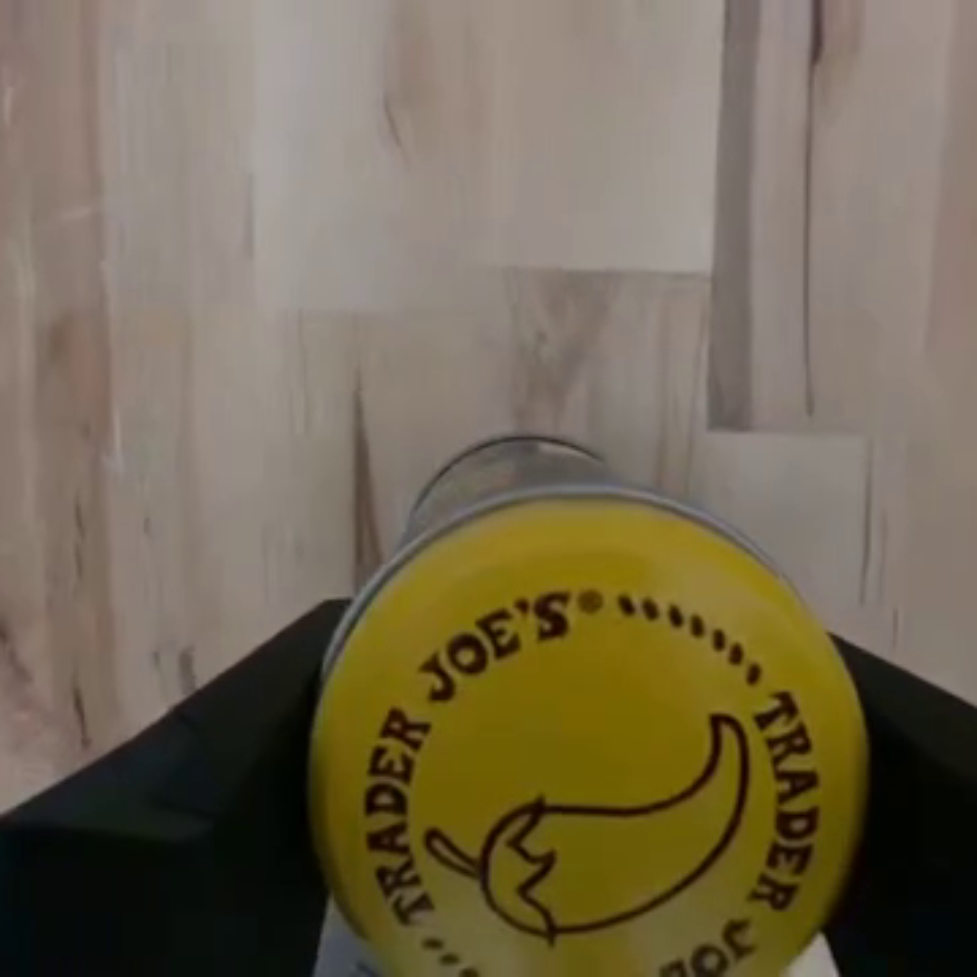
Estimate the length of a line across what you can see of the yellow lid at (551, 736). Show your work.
Actual size ≈ 4.7 cm
Edge pixels: (313, 736), (864, 736)
Apparent size = 864 - 313 = 551 px
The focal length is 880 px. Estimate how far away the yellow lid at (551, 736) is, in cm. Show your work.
Distance = focal length * actual size / apparent size = 880 * 4.7 / 551 = 7.5 cm
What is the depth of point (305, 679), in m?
0.08
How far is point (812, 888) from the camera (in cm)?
7.5
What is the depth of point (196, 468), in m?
0.18
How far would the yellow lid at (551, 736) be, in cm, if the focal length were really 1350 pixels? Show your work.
Distance = focal length * actual size / apparent size = 1350 * 4.7 / 551 = 11.5 cm
